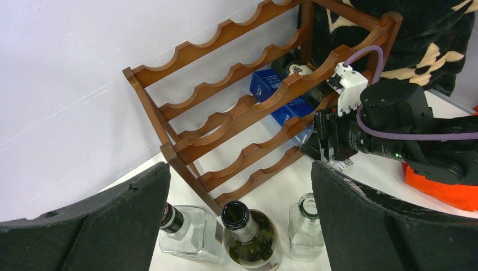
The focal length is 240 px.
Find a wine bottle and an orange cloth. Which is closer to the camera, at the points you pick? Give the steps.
Wine bottle: pixel (251, 239), depth ≈ 29.0 cm
Orange cloth: pixel (459, 196), depth ≈ 43.8 cm
Depths: 29.0 < 43.8
Closer: wine bottle
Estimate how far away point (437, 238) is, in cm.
5.3
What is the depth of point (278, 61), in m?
0.634
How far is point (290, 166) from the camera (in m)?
0.568
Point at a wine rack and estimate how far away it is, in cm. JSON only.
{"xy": [193, 143], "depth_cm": 33.4}
